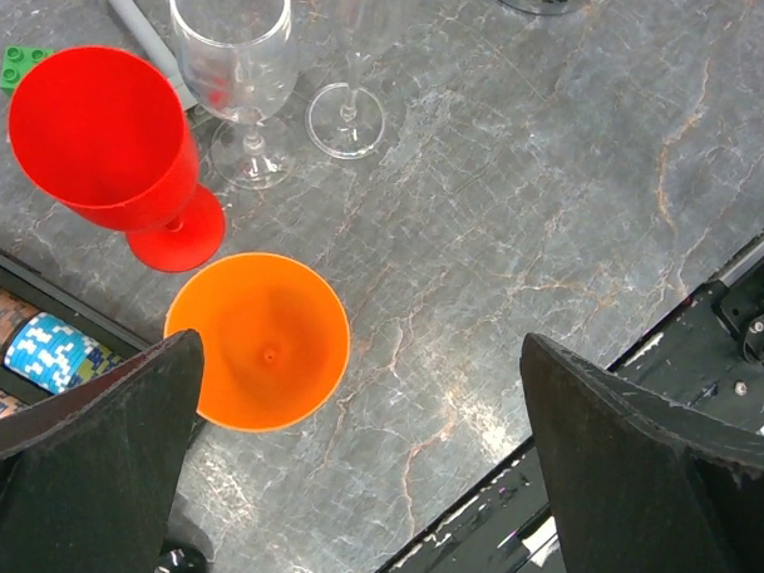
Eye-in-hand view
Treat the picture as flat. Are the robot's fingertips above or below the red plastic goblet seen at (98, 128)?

below

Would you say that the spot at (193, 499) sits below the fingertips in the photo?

yes

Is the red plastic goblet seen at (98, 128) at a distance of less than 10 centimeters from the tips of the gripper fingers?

no

